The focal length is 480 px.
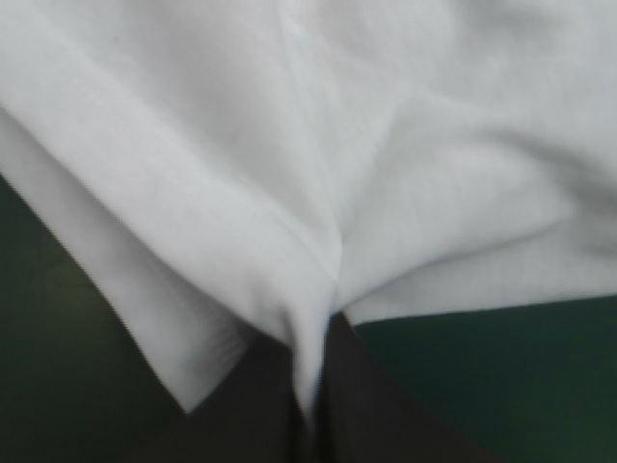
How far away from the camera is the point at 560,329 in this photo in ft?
0.369

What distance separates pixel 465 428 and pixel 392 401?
52 mm

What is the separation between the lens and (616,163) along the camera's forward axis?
0.105m

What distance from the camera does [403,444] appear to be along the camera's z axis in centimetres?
6.2

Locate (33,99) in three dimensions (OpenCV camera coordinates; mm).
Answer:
(-55, -22, 98)

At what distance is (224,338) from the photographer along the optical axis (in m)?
0.106

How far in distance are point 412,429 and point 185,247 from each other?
5.6 cm

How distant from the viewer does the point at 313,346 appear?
97 mm

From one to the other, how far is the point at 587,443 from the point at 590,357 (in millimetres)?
21

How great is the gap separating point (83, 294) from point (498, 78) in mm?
104

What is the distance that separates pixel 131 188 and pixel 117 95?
2.0 centimetres

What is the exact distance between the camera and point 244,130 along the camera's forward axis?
0.103 meters

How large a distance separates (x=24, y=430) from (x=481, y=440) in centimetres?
10.5

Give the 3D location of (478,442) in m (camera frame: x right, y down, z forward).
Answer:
(0.041, 0.055, 0.114)

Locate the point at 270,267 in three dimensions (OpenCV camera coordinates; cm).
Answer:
(-0.7, 1.2, 9.9)

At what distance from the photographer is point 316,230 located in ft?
0.345

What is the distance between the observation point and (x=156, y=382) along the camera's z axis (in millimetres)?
108

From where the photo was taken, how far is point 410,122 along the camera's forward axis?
0.108 meters
